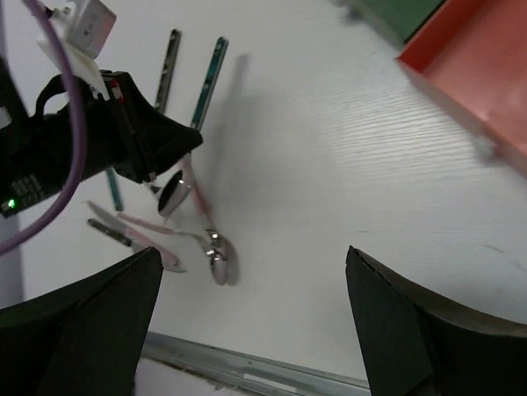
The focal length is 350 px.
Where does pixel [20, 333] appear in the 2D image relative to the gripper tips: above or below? Below
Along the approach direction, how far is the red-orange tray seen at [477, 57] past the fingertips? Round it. 21 cm
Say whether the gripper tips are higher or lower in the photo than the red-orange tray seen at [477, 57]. Lower
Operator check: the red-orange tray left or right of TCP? Right
